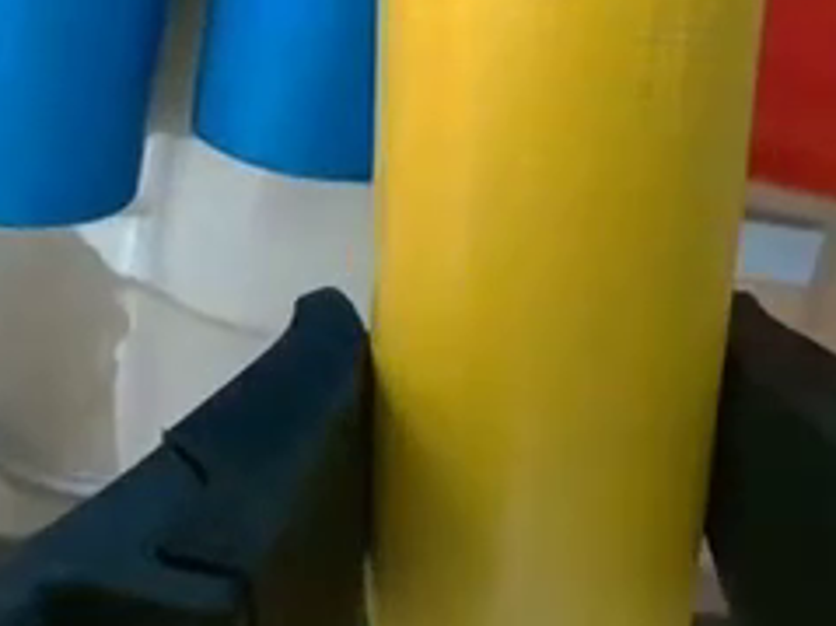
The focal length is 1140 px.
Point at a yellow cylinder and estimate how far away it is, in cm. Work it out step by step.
Location: (557, 323)
Edge pixels: (370, 325), (727, 338)
Size in the image = sqrt((727 - 370)**2 + (338 - 325)**2) = 357 px
Physical size ~ 2.8 cm
Distance from the camera = focal length * physical size / size in the image = 1140 * 2.8 / 357 = 8.9 cm
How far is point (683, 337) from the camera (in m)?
0.09
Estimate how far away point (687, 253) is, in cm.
8.4
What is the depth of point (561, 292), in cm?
8.2
